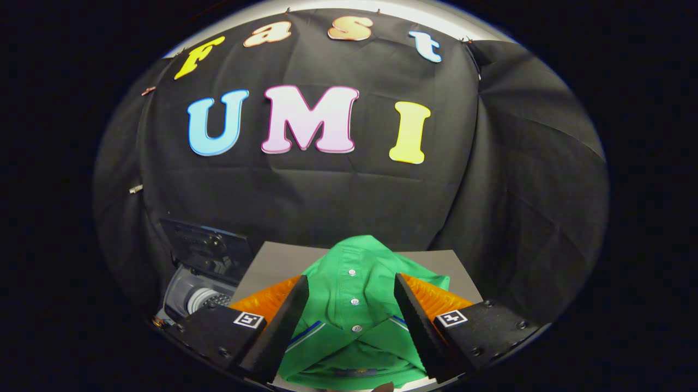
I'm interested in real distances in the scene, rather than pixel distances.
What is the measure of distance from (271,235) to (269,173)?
12.68 inches

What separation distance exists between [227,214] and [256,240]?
0.648ft

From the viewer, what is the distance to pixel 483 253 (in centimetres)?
61.1

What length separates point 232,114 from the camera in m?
0.490

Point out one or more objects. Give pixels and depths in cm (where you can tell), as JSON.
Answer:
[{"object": "green shirt", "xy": [354, 320]}, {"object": "grey table", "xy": [272, 261], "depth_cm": 25.8}]

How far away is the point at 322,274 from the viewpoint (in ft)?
0.701

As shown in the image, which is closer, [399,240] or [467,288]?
[467,288]

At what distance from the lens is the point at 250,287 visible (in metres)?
0.197

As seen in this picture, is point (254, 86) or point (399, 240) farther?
point (399, 240)

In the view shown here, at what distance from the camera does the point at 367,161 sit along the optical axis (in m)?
0.677

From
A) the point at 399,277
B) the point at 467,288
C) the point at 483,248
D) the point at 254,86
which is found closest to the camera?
the point at 399,277

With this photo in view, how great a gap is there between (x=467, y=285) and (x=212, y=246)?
524mm

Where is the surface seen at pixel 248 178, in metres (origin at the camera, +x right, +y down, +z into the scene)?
(-0.417, -0.115, 0.618)

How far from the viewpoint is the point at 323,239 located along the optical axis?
79.0cm

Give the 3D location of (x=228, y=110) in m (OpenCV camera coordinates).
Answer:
(-0.496, -0.423, 0.476)

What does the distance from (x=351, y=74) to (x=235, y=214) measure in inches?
32.38

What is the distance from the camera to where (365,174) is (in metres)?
0.698

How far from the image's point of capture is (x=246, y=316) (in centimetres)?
6.1
